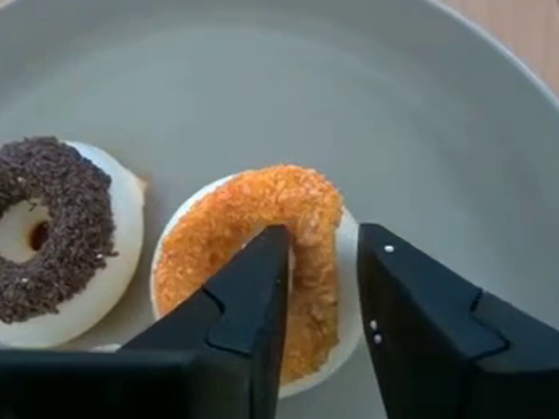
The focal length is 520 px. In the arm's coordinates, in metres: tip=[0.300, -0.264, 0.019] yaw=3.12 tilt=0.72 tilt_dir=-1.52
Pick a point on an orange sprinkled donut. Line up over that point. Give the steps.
Orange sprinkled donut: at (207, 231)
Going straight down, the gripper lands at: (307, 250)
Error right in the picture ~ -0.020 m
Error up in the picture ~ 0.003 m
Picture right, in the arm's axes = (cos(yaw), sin(yaw)) = (cos(3.12), sin(3.12)) = (-1.000, 0.022)
Picture up, in the arm's axes = (-sin(yaw), cos(yaw)) = (-0.022, -1.000)
Move = error right * picture right + error up * picture up = -0.020 * (-1.000, 0.022) + 0.003 * (-0.022, -1.000) = (0.020, -0.003) m
Goal = tip + move = (0.300, -0.264) + (0.020, -0.003) = (0.320, -0.267) m
Distance to move = sqrt(0.020**2 + (-0.003)**2) = 0.02022 m
Already lined up (within 0.02 m)? 0.02022 >= 0.02, so no
